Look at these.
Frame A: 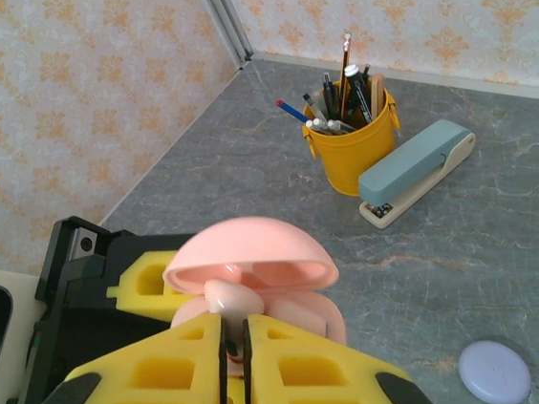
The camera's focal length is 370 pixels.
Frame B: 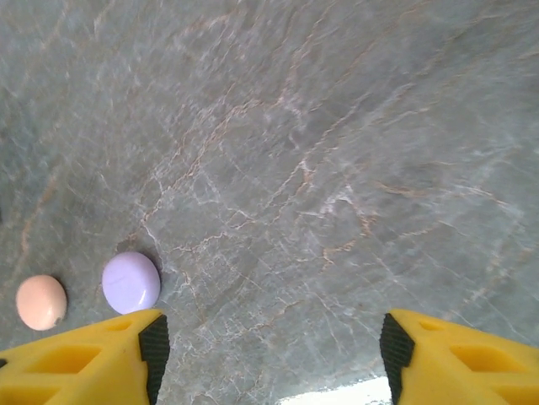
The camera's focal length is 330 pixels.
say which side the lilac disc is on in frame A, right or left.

right

